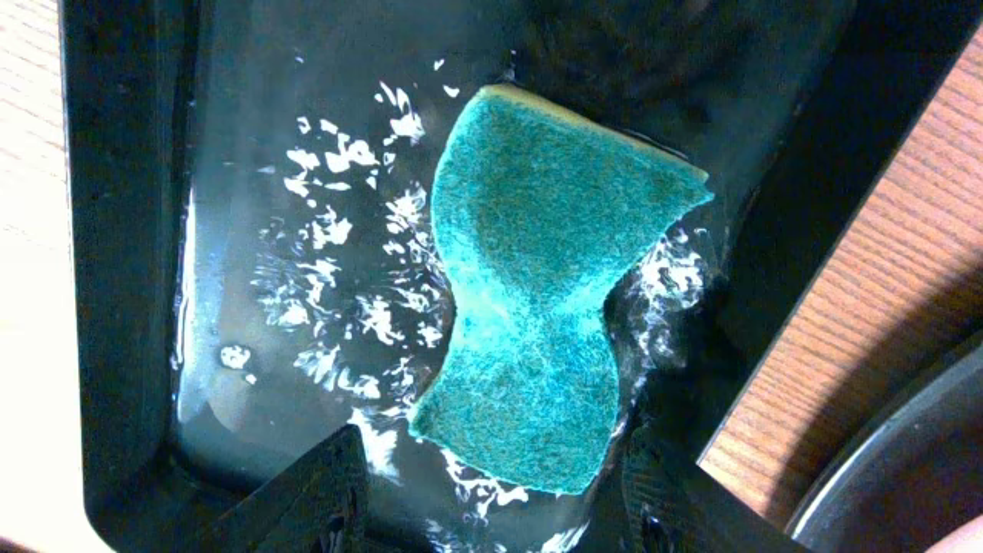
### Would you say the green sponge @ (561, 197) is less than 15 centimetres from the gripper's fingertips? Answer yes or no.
yes

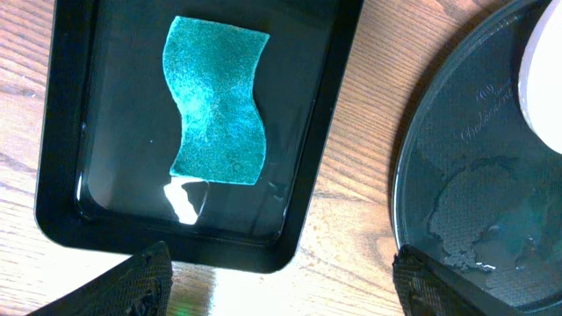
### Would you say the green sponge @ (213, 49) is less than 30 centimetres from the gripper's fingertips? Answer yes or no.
yes

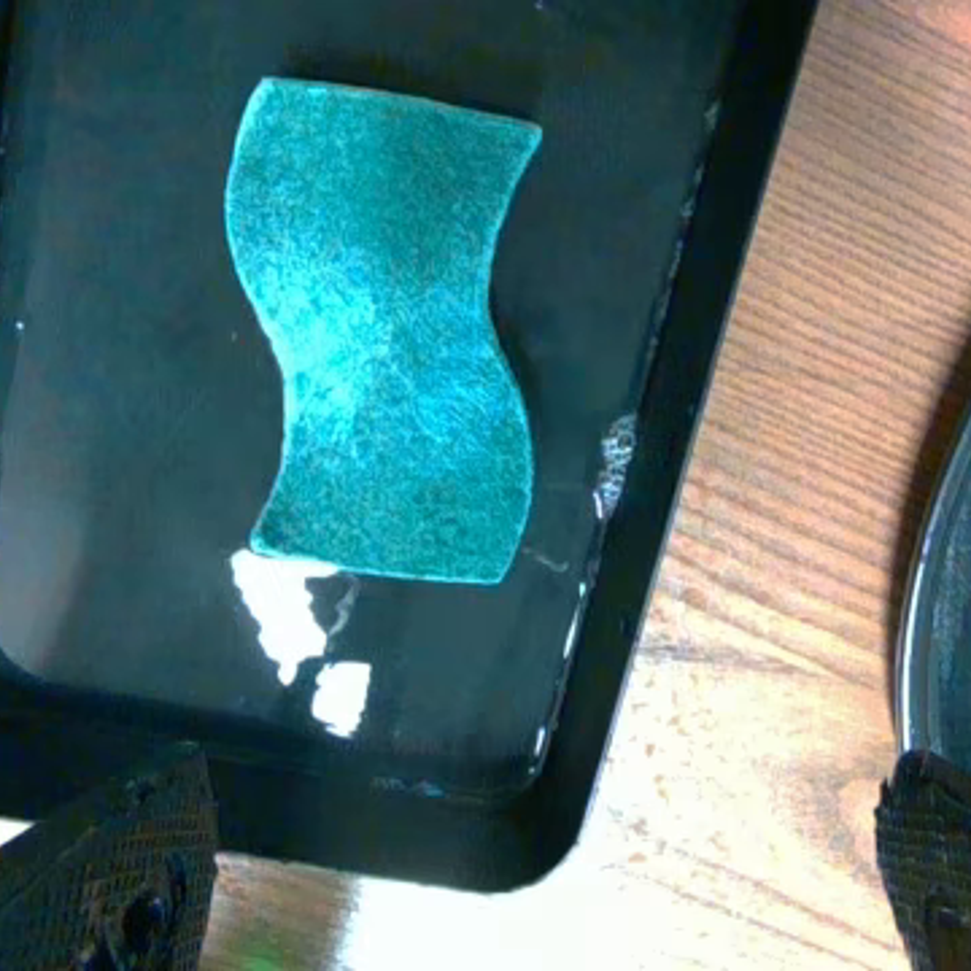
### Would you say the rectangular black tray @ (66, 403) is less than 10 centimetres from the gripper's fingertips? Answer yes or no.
no

